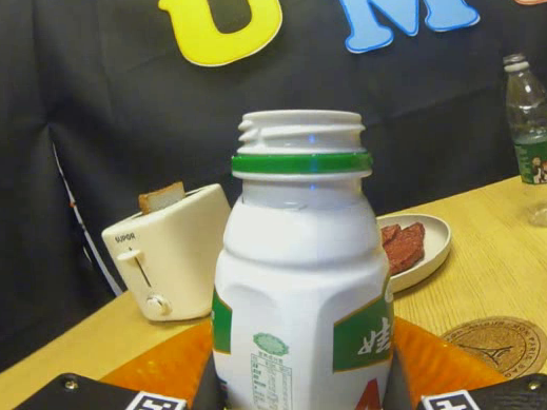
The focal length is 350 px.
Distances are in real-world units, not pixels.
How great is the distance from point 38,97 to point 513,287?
1.076 metres

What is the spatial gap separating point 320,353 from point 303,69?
71.8 cm

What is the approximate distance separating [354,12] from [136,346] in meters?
0.802

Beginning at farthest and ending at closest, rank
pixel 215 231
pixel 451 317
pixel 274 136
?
pixel 215 231
pixel 451 317
pixel 274 136

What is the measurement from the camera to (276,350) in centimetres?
8.3

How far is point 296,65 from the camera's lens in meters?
0.690

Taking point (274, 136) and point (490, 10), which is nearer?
point (274, 136)

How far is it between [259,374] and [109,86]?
2.965 ft

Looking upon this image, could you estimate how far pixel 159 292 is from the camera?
381mm

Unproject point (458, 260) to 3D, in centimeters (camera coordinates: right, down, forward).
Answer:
(19.0, 7.1, 31.9)

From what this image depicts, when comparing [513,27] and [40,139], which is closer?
[513,27]

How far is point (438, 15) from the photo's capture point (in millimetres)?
581

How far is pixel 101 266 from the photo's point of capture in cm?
86.0

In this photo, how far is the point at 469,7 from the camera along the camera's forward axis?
0.555m

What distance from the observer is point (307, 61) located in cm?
68.3

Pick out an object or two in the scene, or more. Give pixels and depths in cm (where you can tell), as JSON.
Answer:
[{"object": "orange mat", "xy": [436, 360], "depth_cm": 9.1}, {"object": "plate", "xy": [433, 251]}, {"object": "clear water bottle", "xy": [538, 143]}, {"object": "cream toaster", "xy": [163, 259], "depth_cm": 37.1}, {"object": "coaster", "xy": [500, 346], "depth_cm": 17.1}, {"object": "desk", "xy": [531, 282], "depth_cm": 22.6}]

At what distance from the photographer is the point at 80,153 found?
0.790 meters

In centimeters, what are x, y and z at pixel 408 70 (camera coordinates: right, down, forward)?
(28.0, -32.5, 63.6)
